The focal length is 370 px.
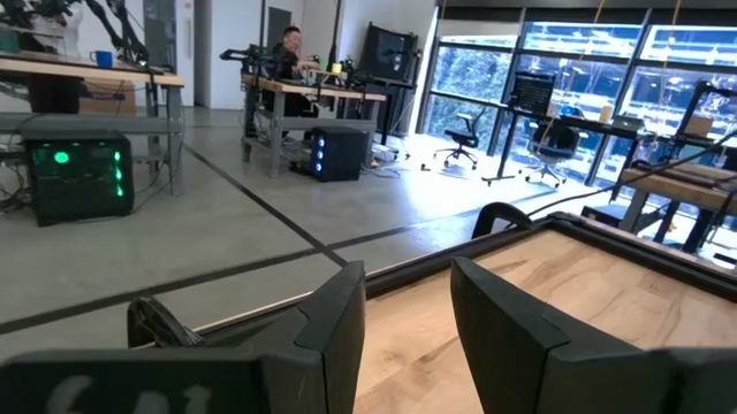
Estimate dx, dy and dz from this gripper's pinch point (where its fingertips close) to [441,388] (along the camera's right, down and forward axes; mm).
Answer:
(50, 135, 214)

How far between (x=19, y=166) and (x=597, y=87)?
510.7 cm

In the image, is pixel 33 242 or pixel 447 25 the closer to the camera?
pixel 33 242

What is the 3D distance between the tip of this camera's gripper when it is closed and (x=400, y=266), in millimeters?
374

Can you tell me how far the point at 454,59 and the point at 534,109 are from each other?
202.7cm

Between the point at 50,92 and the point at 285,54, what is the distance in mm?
1606

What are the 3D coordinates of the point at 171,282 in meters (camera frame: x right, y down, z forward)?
(-0.949, 0.336, 1.749)

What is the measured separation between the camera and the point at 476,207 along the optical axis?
3.341 metres

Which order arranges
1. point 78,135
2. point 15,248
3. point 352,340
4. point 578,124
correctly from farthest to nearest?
point 578,124, point 78,135, point 15,248, point 352,340

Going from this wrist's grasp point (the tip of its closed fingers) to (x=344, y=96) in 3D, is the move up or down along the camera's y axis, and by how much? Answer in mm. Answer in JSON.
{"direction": "up", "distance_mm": 986}

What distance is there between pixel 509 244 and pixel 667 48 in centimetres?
436.8

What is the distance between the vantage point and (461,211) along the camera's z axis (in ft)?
10.543

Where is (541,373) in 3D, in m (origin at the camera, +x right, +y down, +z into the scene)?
(0.027, 0.026, 0.059)

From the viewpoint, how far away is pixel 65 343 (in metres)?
1.381

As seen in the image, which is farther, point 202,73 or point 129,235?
point 202,73

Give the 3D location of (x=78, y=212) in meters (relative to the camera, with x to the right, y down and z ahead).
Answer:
(-1.744, 0.007, 2.194)

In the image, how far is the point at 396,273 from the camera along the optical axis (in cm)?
46.8

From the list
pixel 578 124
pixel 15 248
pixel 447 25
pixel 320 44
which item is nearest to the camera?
pixel 15 248

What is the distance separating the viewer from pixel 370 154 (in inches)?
149.26

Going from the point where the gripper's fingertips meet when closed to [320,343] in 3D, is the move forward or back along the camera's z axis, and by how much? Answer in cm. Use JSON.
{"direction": "back", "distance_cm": 4.9}

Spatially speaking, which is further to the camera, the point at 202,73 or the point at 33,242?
the point at 202,73

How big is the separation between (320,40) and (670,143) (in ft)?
12.743

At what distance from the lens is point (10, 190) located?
228.8cm

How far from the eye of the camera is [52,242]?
195.3 cm

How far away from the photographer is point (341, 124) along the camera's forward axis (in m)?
3.385

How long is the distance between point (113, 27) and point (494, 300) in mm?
3198

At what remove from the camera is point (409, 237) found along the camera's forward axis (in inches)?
99.90
